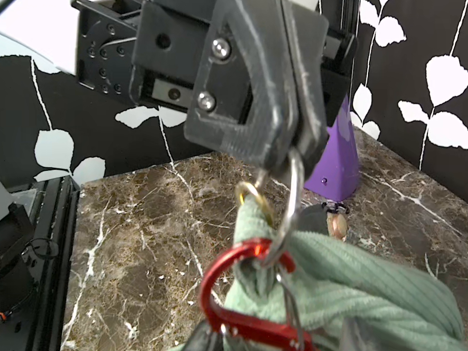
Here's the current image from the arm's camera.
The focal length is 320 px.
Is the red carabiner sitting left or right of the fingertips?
left
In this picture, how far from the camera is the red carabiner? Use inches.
3.4
